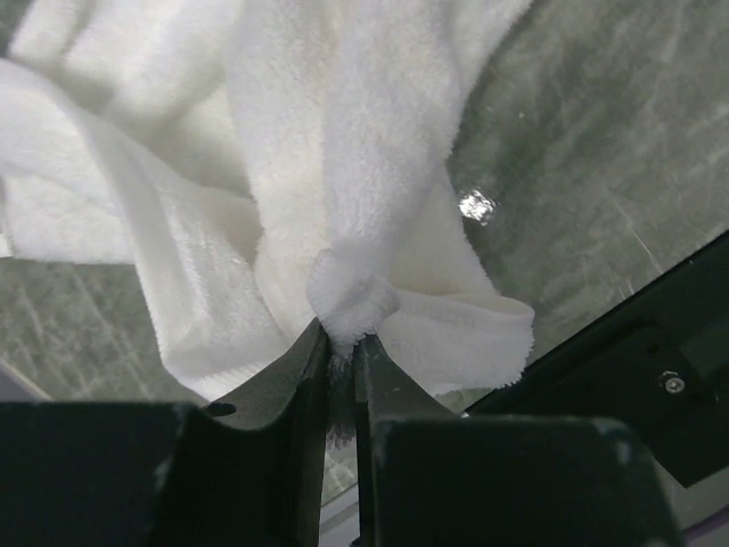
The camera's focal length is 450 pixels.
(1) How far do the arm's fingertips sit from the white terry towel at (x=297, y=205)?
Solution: ~2.6 inches
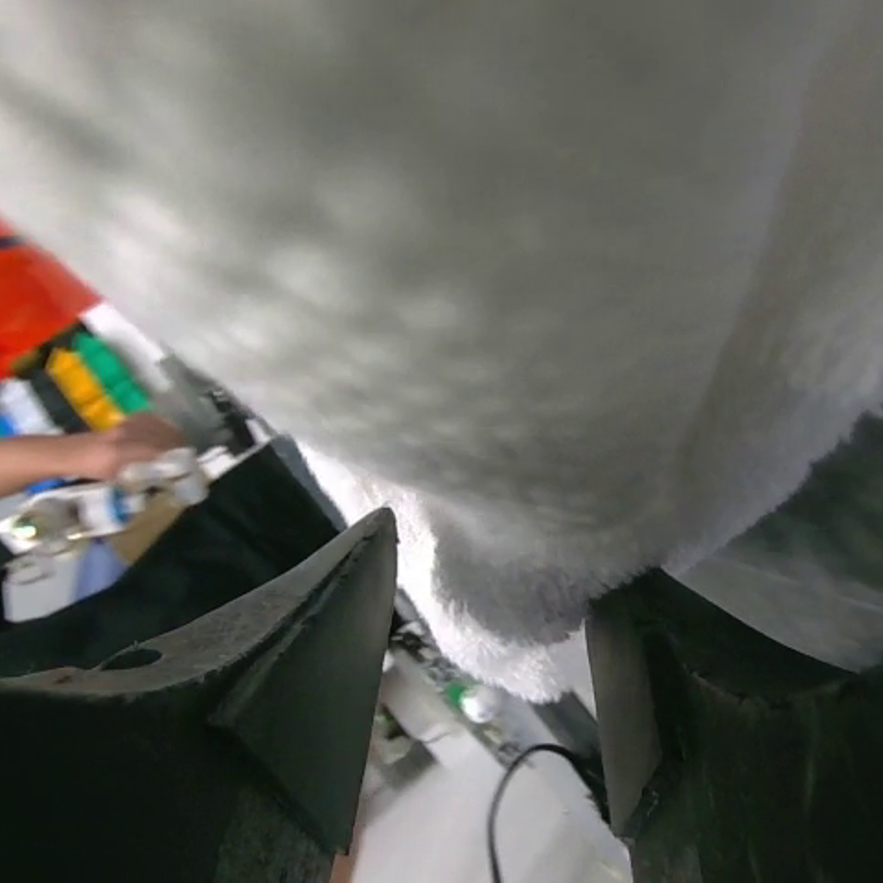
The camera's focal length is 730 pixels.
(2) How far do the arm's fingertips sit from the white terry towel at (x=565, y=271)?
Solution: ~3.9 inches
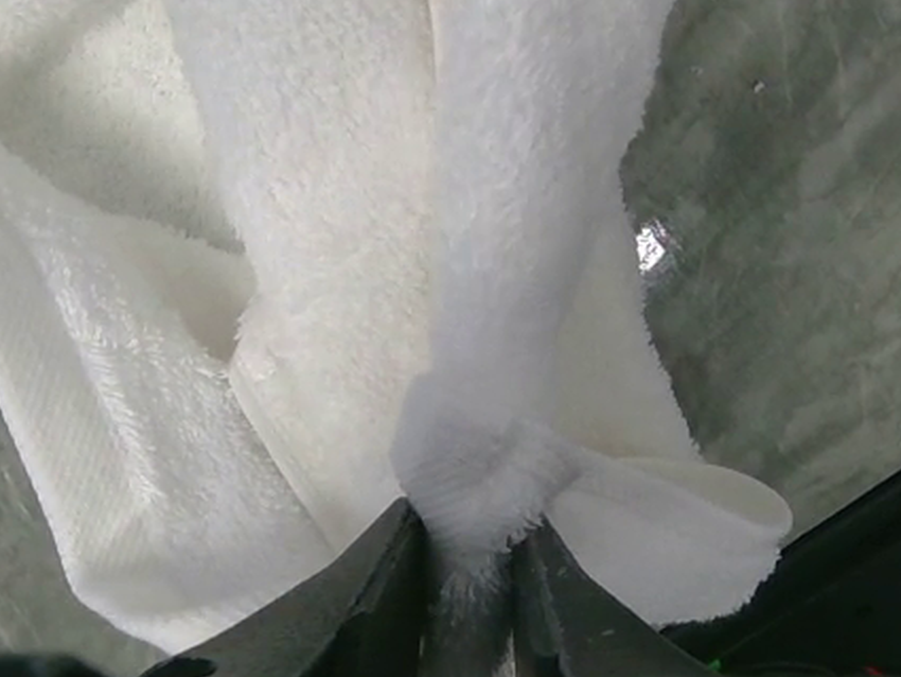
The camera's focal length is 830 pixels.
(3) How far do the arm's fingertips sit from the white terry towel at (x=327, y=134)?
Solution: ~3.3 inches
